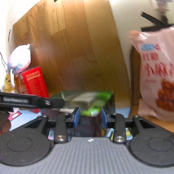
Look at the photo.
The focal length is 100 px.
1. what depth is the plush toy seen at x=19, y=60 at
38.2 cm or so.
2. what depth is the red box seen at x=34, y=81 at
39.7 cm or so.
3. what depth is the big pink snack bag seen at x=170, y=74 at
16.6 cm or so.
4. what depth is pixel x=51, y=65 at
42.3 cm or so.
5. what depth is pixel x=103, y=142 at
5.1 cm or so.
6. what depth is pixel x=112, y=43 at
27.0 cm or so.
